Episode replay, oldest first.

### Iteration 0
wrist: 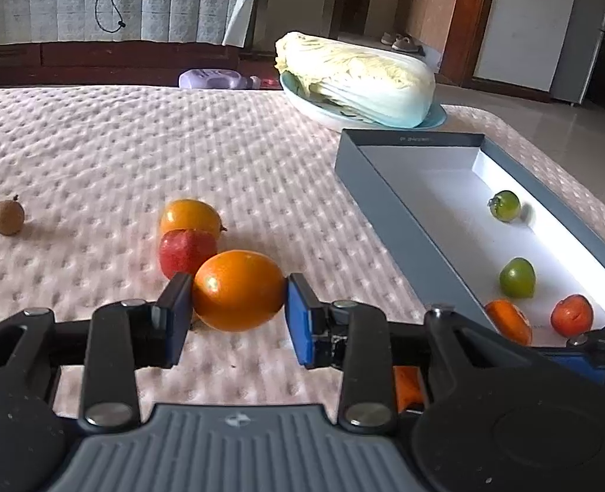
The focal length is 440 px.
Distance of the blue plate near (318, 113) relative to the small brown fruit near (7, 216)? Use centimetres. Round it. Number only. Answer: 31
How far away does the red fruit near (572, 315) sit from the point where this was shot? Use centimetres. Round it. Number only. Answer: 25
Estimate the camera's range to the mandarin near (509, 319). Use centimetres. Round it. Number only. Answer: 22
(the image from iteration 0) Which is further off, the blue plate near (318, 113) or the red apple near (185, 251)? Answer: blue plate
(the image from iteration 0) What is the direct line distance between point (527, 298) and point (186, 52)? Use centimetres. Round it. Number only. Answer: 164

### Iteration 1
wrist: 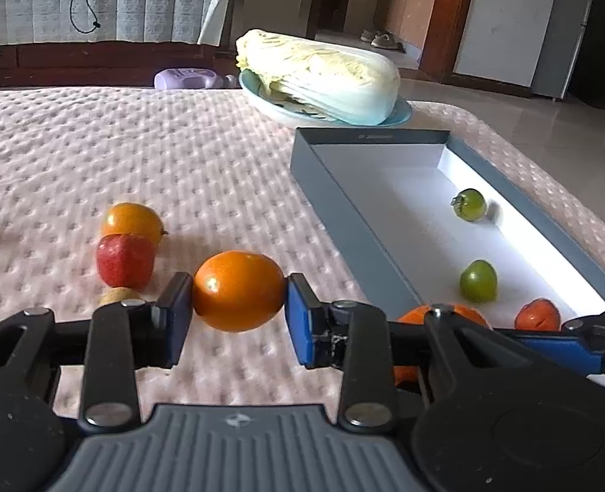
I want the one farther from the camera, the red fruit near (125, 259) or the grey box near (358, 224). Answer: grey box
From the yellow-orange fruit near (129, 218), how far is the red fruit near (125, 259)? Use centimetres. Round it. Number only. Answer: 4
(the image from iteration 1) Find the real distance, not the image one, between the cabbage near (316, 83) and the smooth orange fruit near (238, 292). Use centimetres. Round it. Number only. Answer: 36
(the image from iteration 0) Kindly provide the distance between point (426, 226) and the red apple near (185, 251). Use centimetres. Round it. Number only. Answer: 20
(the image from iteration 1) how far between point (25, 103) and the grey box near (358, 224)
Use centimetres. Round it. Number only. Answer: 38
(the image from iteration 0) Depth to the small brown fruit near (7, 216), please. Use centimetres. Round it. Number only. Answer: 24
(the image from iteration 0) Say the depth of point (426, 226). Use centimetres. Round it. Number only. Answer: 34
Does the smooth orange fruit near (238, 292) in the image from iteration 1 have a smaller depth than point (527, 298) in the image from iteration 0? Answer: yes
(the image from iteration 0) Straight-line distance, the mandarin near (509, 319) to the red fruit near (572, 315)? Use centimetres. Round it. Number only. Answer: 7
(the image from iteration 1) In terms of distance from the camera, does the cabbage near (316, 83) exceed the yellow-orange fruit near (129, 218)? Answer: yes
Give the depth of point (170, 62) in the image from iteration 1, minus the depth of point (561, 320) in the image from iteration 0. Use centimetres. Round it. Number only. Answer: 133
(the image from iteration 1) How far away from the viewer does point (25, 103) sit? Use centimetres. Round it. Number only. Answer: 39
